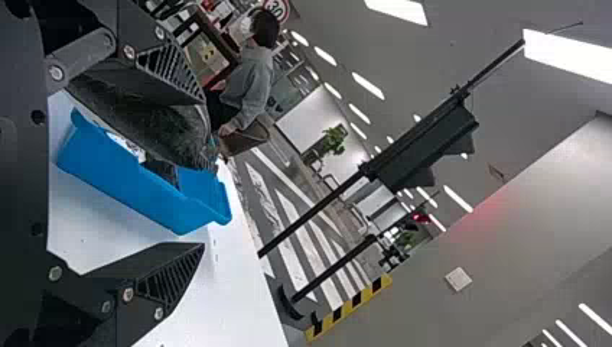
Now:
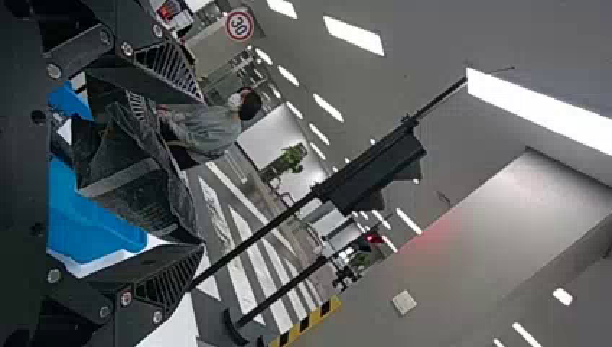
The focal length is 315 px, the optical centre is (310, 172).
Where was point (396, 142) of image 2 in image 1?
[446, 115]
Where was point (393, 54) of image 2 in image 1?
[438, 22]
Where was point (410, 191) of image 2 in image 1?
[459, 167]
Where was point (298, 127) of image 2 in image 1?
[337, 108]
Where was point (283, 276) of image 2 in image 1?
[331, 256]
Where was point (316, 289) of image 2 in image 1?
[363, 269]
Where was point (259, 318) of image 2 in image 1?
[311, 295]
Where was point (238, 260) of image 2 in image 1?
[288, 241]
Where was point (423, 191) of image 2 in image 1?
[473, 167]
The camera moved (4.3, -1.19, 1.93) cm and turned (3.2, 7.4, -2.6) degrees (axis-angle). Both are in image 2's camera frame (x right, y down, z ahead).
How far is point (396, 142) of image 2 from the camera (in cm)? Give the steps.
Match in image 1: (446, 115)
Lens distortion: small
With the camera's turn undone = (446, 115) rotated by (-3.2, -7.4, 2.6) degrees = (401, 140)
Parallax in x = 401 - 396 = 5 px, too small to triangulate
Depth ≈ 211.1 cm
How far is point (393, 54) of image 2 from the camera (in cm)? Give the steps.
Match in image 1: (438, 22)
Lens distortion: small
With the camera's turn undone = (438, 22) rotated by (-3.2, -7.4, 2.6) degrees = (396, 54)
Parallax in x = 396 - 393 = 3 px, too small to triangulate
Depth ≈ 344.3 cm
